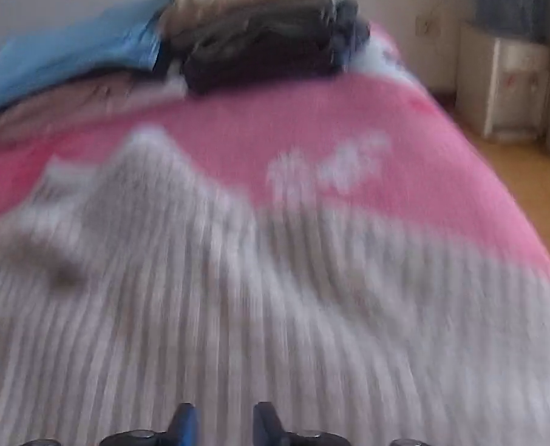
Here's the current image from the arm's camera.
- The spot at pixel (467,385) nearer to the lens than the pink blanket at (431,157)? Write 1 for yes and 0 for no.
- 1
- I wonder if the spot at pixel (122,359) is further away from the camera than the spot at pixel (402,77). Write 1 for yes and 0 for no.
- 0
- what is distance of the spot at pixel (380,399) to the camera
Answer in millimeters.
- It's 185 mm away.
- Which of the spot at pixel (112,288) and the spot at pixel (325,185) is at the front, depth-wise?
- The spot at pixel (112,288), by the look of it.
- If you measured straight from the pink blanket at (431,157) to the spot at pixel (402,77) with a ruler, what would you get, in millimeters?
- Estimated: 204 mm.
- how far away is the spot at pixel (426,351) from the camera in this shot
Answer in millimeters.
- It's about 207 mm away.
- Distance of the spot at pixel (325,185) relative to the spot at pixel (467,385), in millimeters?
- Looks like 202 mm.
